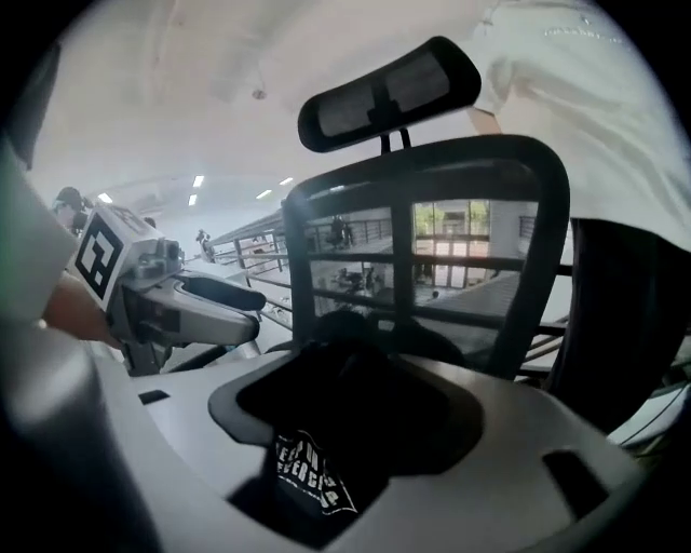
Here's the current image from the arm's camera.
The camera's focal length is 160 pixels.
camera range to point column 255, row 138: 277.6 cm
distance camera to point column 319, row 131: 29.1 cm
lens-to-point column 271, row 152 distance: 345.1 cm
farther one between point column 253, row 147 and point column 385, row 139: Point column 253, row 147
